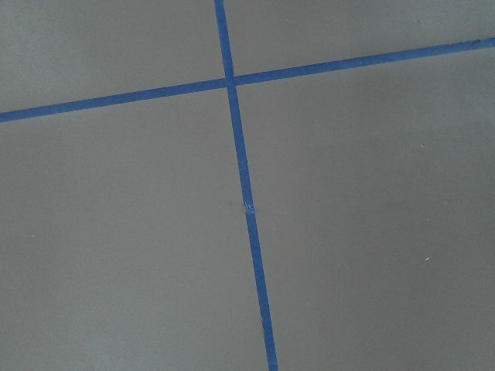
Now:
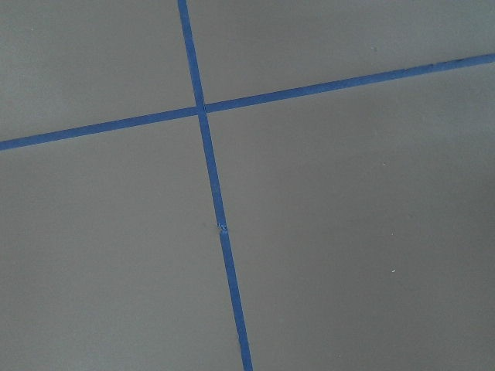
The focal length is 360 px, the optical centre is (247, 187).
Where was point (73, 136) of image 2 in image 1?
[95, 106]
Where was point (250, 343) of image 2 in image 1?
[274, 327]
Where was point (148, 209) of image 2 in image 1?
[172, 185]
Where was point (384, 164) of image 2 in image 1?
[422, 145]
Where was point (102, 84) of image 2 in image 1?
[127, 52]
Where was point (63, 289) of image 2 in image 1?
[83, 265]
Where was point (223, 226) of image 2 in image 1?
[250, 205]
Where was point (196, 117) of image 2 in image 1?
[225, 89]
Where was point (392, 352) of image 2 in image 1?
[421, 342]
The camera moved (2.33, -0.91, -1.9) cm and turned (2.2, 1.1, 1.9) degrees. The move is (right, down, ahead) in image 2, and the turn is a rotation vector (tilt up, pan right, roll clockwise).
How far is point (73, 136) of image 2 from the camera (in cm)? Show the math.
Match in image 1: (95, 106)
Lens distortion: small
Corrected for the turn = (95, 106) rotated by (-2.2, -1.1, -1.9) degrees = (86, 125)
Shift in x = 86 - 73 = 13 px
Pixels from centre = 86 - 247 = -161 px
Depth = (focal length · move right - pixels from centre · move ahead) / shift = (360 · 2.33 - (-161) · (-1.9)) / 13 = (838.8 - 305.9) / 13 = 532.9 / 13 = 41.0 cm
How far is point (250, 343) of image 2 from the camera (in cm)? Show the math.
Match in image 1: (274, 327)
Lens distortion: small
Corrected for the turn = (274, 327) rotated by (-2.2, -1.1, -1.9) degrees = (272, 342)
Shift in x = 272 - 250 = 22 px
Pixels from centre = 272 - 247 = 25 px
Depth = (focal length · move right - pixels from centre · move ahead) / shift = (360 · 2.33 - 25 · (-1.9)) / 22 = (838.8 - (-47.5)) / 22 = 886.3 / 22 = 40.3 cm
